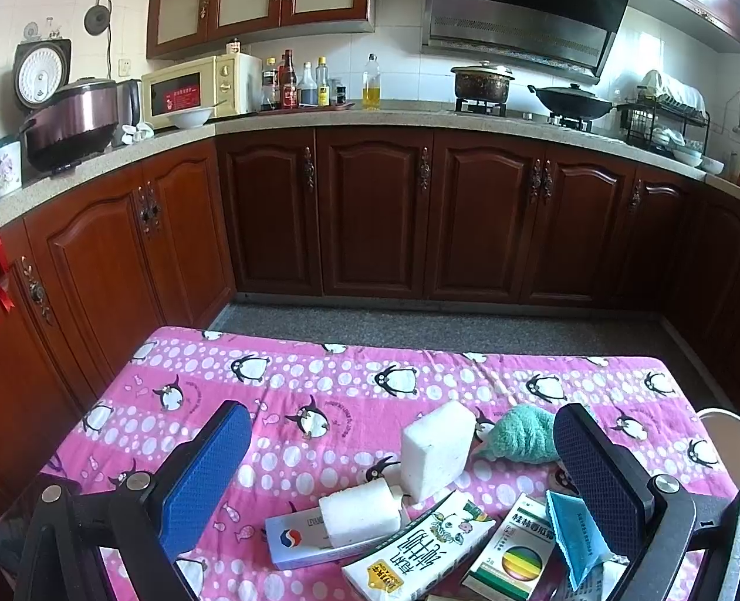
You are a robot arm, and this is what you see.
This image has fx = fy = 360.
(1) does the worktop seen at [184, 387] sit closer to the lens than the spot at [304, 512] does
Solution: No
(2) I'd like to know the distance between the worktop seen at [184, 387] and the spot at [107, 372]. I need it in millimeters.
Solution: 547 millimeters
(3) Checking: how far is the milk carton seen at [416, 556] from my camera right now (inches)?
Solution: 8.6 inches
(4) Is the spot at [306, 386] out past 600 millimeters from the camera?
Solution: No
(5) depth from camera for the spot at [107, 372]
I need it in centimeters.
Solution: 73.8 centimeters
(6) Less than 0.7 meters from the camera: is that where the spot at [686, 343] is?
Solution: No
